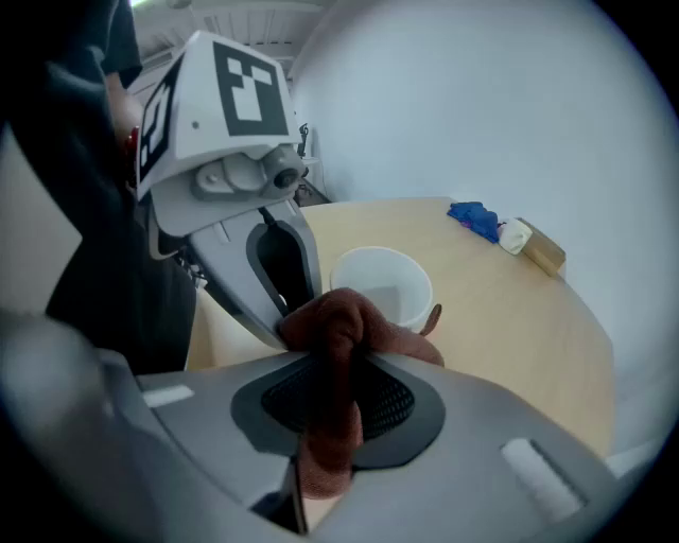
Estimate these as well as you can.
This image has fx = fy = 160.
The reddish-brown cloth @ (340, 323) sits 9.5 cm from the camera.
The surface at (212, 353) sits 15.6 cm from the camera.
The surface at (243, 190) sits 7.7 cm from the camera.
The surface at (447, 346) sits 18.0 cm from the camera.
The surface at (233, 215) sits 7.6 cm from the camera.
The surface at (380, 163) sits 117.3 cm from the camera.
